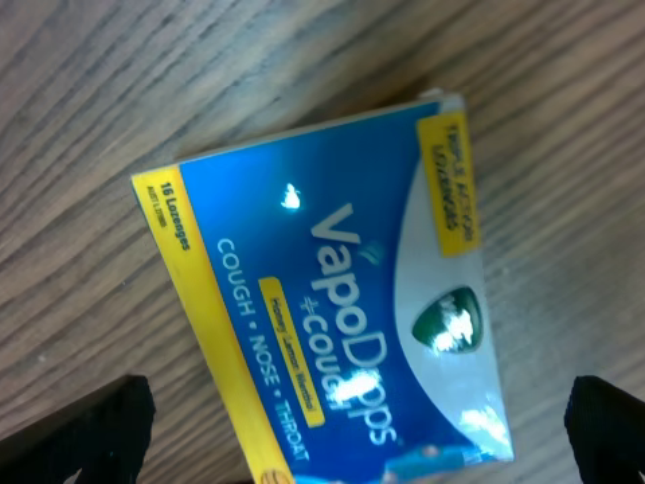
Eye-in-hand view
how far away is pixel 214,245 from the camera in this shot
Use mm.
approximately 109 millimeters
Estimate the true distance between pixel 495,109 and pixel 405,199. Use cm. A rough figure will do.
approximately 5 centimeters
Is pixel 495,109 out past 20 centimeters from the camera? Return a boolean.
false
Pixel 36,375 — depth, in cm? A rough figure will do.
approximately 16 centimeters
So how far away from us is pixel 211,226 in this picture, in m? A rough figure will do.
approximately 0.11 meters
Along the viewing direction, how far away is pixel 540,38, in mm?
approximately 116 millimeters
